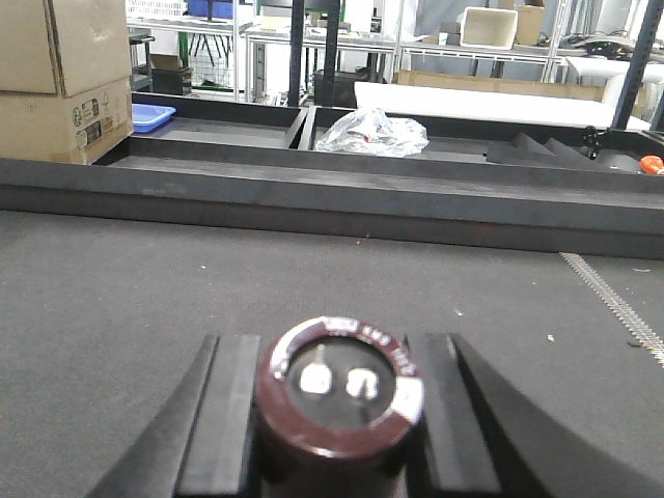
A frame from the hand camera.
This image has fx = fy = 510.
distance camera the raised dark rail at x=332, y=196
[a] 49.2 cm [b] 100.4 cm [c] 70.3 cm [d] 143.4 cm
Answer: c
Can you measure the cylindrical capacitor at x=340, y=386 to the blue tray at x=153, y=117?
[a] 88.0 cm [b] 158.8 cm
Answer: b
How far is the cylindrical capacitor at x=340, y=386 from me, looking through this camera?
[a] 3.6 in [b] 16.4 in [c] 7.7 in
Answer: a
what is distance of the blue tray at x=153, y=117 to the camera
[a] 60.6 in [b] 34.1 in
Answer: a
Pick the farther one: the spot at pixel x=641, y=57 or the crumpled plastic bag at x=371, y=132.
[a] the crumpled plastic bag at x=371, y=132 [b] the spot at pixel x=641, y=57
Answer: b
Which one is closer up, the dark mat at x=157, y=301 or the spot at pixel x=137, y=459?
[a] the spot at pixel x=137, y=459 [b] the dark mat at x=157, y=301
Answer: a
